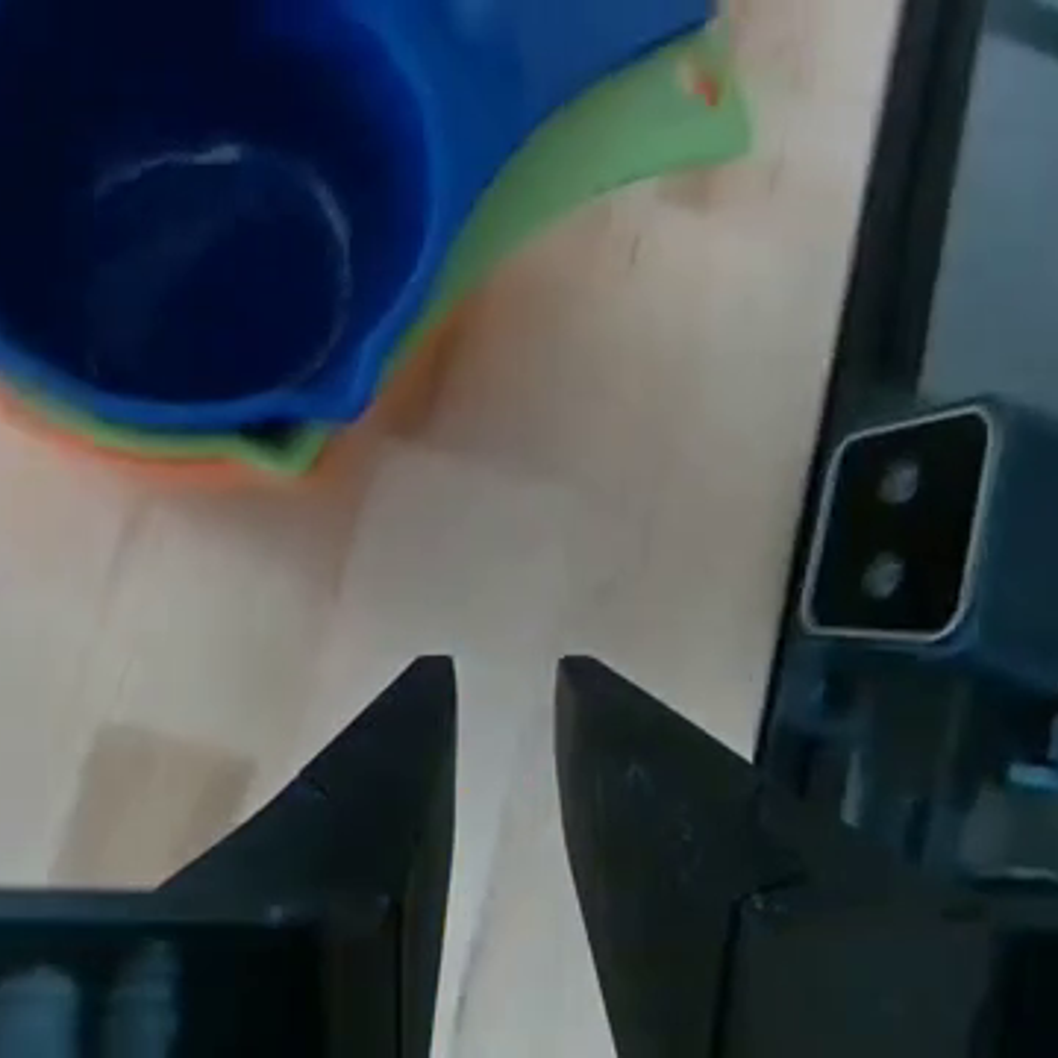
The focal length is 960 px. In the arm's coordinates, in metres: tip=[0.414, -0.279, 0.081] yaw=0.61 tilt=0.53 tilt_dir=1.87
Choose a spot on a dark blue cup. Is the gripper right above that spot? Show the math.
Dark blue cup: pixel (171, 204)
Going straight down, the gripper lands at: (408, 694)
Offset right in the image ≈ -0.047 m
Offset up in the image ≈ 0.089 m
Image right, in the arm's axes = (cos(yaw), sin(yaw)) = (cos(0.61), sin(0.61)) = (0.820, 0.573)
Image up, in the arm's axes = (-sin(yaw), cos(yaw)) = (-0.573, 0.820)
Move = offset right × image right + offset up × image up = -0.047 × (0.820, 0.573) + 0.089 × (-0.573, 0.820) = (-0.090, 0.046) m
Target = tip + move = (0.414, -0.279) + (-0.090, 0.046) = (0.324, -0.233) m
Length of the move = √((-0.090)² + 0.046²) = 0.101 m
Lined up (within 0.02 m)? 0.101 ≥ 0.02, so no
